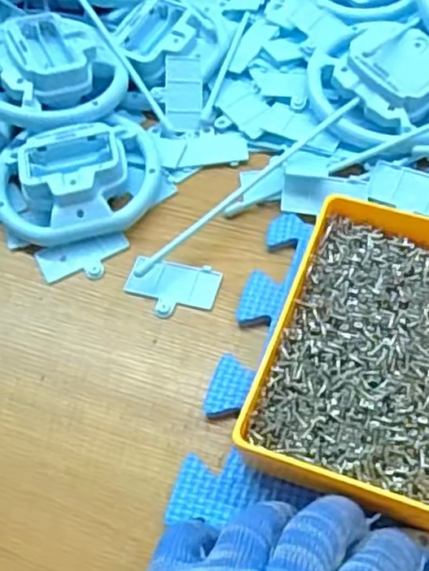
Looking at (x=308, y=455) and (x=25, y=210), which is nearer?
(x=308, y=455)

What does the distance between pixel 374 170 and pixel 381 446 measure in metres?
0.191

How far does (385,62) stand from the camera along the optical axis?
0.407m

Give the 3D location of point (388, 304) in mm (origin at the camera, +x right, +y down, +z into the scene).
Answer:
(87, 10, 319)

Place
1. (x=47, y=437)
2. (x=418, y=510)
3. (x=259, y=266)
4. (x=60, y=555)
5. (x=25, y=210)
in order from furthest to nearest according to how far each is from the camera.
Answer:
(x=25, y=210) → (x=259, y=266) → (x=47, y=437) → (x=60, y=555) → (x=418, y=510)

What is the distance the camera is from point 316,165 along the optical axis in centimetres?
39.6

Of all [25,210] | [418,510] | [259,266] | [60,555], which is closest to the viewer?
[418,510]

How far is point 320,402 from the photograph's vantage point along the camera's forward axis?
289mm

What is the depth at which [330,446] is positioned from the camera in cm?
27.6

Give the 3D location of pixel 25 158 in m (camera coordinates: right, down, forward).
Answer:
(-0.116, -0.078, 0.403)

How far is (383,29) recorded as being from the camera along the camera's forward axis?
1.403 feet

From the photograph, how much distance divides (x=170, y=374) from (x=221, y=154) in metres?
0.162

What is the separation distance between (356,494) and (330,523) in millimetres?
34

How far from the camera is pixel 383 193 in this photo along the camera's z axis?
0.394 meters

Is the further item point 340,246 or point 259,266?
point 259,266

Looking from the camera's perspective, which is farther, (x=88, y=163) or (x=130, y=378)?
(x=88, y=163)

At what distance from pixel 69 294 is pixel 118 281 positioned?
2.9cm

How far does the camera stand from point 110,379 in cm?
34.5

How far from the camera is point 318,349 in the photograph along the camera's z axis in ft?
0.998

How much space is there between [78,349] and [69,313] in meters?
0.026

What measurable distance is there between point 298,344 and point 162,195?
0.505 ft

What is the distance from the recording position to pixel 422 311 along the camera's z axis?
1.051 feet

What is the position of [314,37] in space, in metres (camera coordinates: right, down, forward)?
(0.070, -0.173, 0.449)
